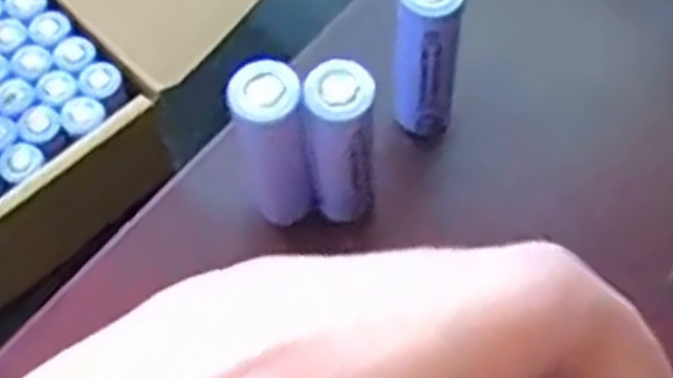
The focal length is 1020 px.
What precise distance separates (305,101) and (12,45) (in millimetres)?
190

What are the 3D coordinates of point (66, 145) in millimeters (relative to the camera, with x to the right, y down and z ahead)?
(-88, -14, 344)

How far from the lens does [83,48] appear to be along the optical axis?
0.362 m

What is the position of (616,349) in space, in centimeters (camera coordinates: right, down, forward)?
(4.6, 2.6, 16.4)

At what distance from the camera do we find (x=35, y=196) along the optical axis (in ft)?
1.101

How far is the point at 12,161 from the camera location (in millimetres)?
341

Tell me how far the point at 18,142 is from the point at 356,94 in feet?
0.585

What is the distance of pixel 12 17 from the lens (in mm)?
365

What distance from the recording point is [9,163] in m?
0.342

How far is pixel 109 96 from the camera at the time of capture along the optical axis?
1.161ft

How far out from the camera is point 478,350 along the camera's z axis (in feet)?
0.487

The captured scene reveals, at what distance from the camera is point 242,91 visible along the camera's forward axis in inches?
8.13

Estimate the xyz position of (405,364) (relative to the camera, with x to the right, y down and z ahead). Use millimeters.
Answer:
(10, 25, 144)

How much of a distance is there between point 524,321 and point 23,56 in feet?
0.839

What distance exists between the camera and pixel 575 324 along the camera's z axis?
0.506ft

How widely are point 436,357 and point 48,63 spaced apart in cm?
24.9
